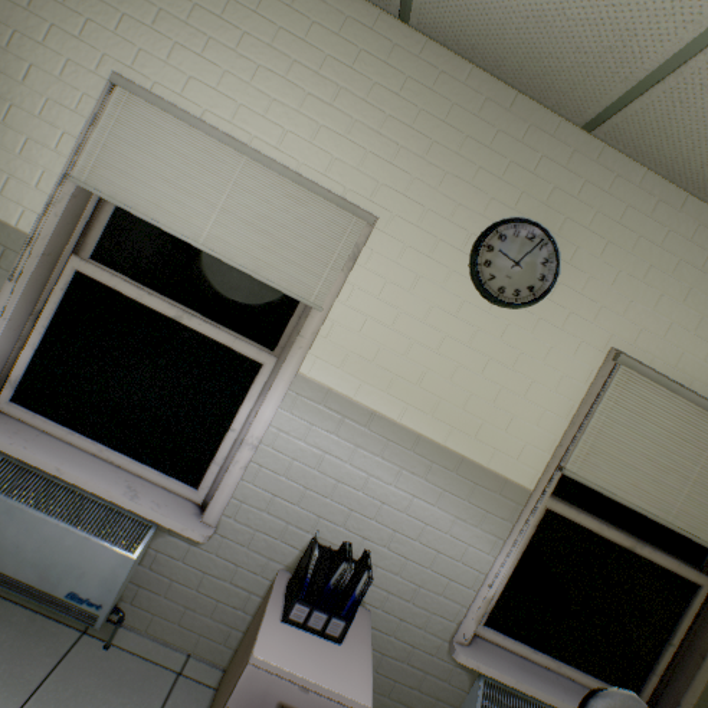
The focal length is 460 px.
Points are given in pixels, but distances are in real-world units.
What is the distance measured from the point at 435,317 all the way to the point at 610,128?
3.88 feet

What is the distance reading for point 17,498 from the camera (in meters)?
2.28

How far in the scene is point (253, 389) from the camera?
7.92 feet

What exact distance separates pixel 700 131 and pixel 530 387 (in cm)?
131

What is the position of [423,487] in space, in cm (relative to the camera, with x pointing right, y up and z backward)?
(36, -66, -234)

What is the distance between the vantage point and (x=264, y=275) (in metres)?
2.18

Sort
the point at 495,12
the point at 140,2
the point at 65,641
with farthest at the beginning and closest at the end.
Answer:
the point at 65,641 > the point at 140,2 > the point at 495,12

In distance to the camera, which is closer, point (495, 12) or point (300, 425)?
point (495, 12)

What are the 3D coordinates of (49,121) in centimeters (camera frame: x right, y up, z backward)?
(-137, 107, -217)

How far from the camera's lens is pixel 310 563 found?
212 centimetres

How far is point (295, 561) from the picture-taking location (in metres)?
2.41

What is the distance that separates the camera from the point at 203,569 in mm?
2423

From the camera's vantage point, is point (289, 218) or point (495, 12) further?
point (289, 218)

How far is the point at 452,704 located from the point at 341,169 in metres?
2.79

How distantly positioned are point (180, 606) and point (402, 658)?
3.77 feet

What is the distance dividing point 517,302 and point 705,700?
7.95 ft

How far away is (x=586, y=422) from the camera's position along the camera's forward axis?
7.40ft

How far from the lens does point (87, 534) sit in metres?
2.28

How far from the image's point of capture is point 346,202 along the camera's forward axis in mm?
2109

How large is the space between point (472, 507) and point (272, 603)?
1031 mm

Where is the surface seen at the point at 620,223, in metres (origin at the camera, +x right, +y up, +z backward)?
(1.34, 0.65, -2.15)

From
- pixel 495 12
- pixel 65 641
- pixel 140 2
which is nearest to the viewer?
pixel 495 12

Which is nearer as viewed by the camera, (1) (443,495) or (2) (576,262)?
(2) (576,262)
